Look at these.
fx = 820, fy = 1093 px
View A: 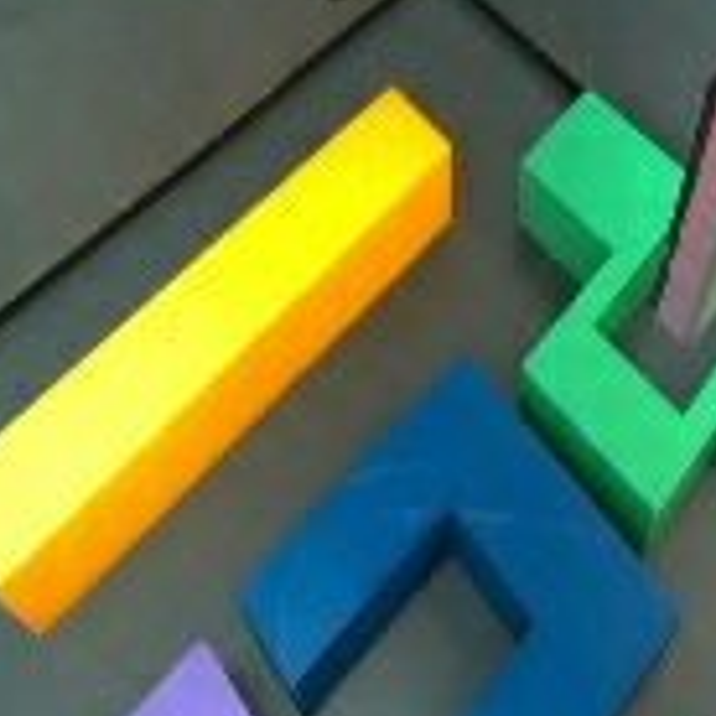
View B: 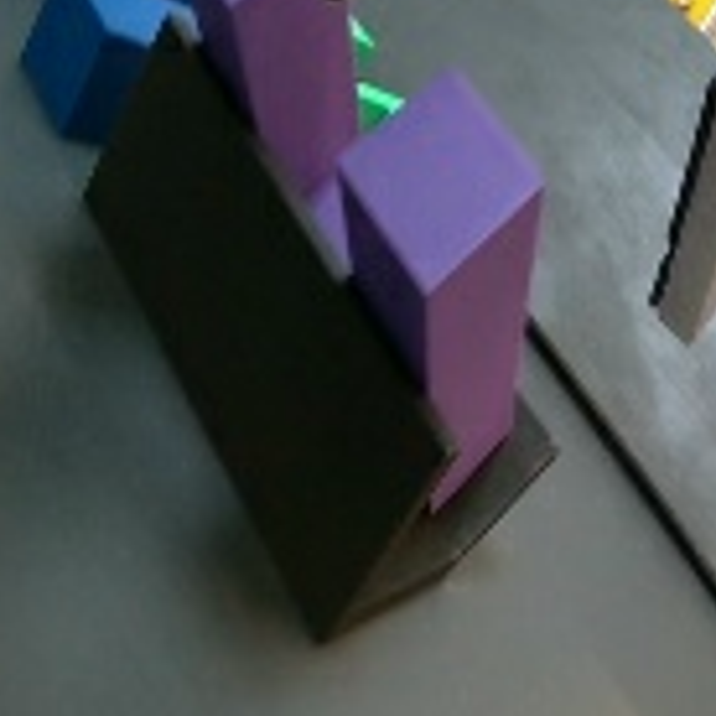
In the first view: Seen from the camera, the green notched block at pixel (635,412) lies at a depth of 275 mm.
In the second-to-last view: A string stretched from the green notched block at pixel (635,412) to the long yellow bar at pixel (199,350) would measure 153 mm.
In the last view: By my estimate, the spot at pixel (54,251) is 216 mm from the camera.
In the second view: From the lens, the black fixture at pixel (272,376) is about 198 mm away.
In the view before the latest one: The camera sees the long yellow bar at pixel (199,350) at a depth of 295 mm.
